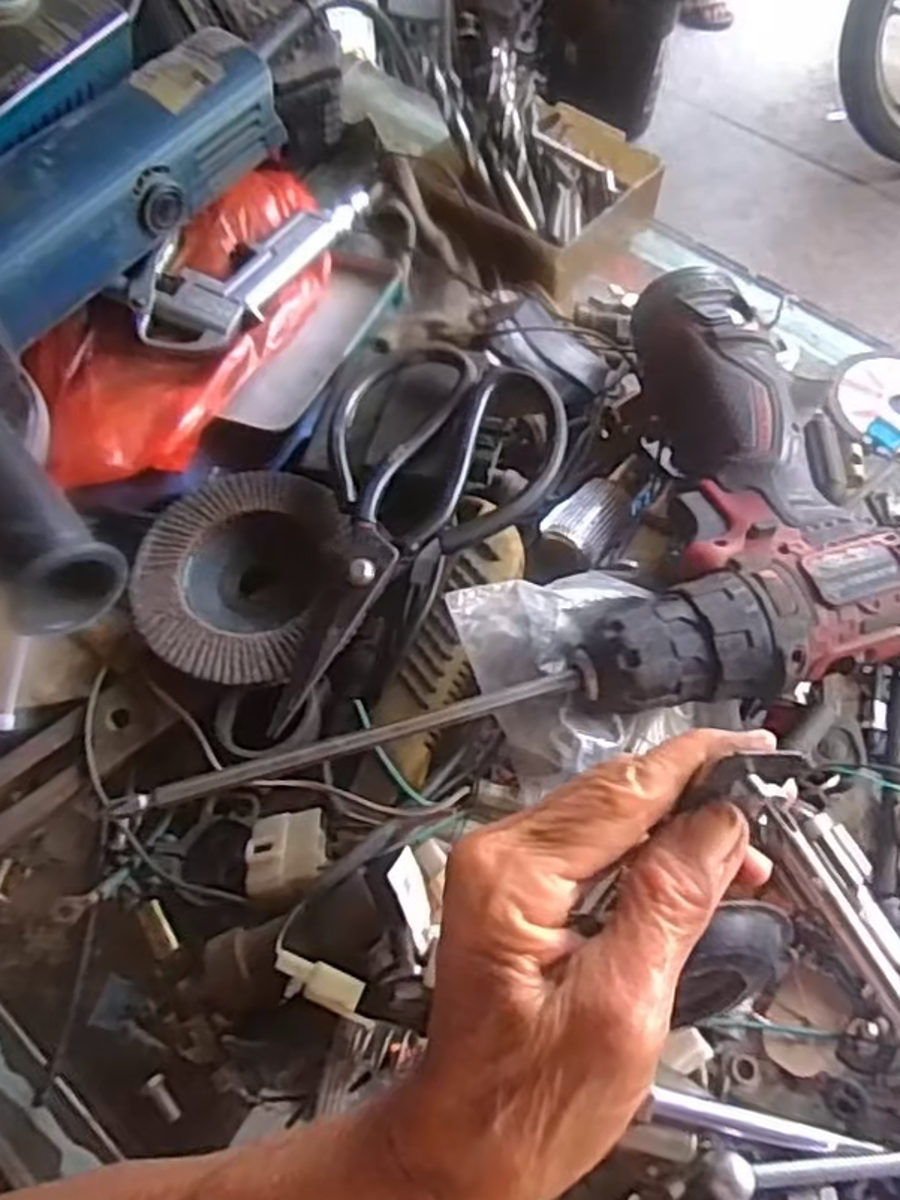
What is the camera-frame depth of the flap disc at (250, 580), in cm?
37.5
